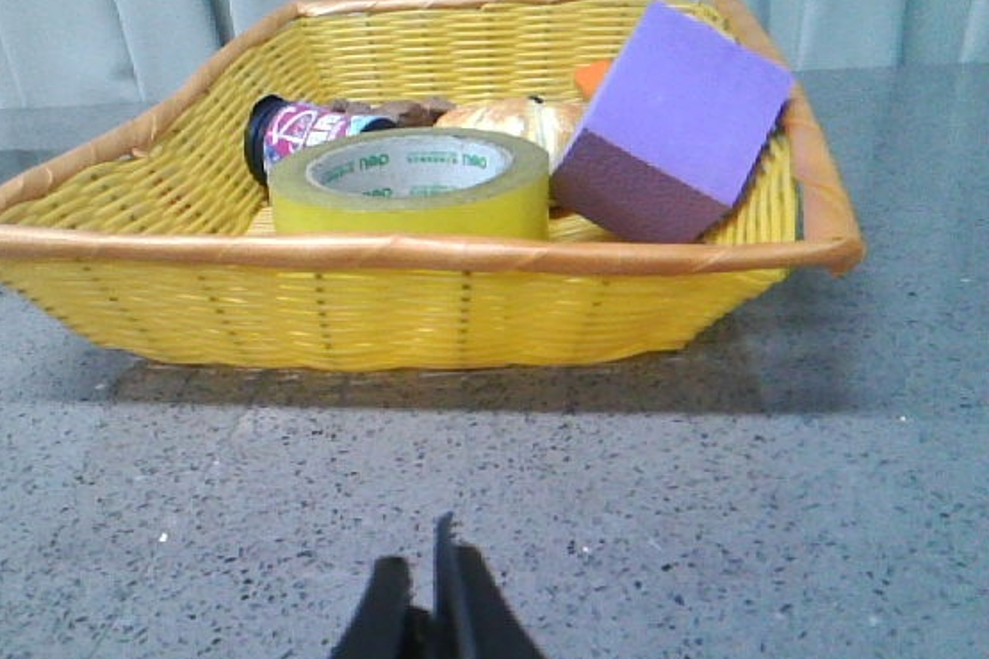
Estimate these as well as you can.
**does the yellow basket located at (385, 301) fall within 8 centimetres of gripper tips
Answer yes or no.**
no

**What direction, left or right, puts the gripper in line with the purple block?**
right

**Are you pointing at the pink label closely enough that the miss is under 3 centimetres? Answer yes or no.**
no

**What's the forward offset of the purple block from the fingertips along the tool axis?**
about 22.8 centimetres

